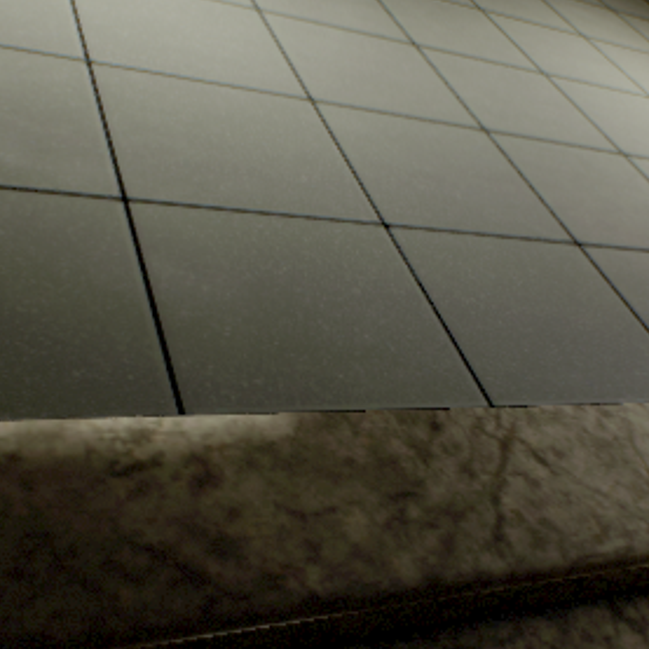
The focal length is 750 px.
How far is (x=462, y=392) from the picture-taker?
1197 mm

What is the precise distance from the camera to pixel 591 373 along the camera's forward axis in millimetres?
1352

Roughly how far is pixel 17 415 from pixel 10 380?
0.06m

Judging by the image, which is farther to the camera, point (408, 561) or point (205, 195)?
point (205, 195)

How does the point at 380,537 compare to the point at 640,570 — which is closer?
the point at 380,537

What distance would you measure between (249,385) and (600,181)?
140cm

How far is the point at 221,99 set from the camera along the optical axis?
5.72 ft

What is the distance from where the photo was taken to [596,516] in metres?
1.06

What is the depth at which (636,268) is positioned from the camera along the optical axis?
1744 mm

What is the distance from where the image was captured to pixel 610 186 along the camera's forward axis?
208 centimetres

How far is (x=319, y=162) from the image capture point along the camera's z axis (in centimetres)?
166

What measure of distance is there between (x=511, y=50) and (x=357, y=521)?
88.1 inches

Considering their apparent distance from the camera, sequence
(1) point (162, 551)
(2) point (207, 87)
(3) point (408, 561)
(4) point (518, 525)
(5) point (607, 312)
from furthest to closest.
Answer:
(2) point (207, 87)
(5) point (607, 312)
(4) point (518, 525)
(3) point (408, 561)
(1) point (162, 551)

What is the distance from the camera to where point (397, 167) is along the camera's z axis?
1.76 meters

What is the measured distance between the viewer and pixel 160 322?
3.66ft

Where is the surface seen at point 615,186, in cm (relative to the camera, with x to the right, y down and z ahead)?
(79, -36, 209)

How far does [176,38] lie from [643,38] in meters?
2.47

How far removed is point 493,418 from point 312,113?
0.96 metres

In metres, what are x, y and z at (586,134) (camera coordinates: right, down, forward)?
(0.79, -0.54, 2.33)

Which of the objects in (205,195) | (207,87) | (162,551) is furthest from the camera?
(207,87)

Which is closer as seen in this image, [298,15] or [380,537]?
[380,537]

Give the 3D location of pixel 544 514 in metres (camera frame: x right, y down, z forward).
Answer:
(0.32, 0.27, 1.03)

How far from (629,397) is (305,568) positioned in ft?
2.51
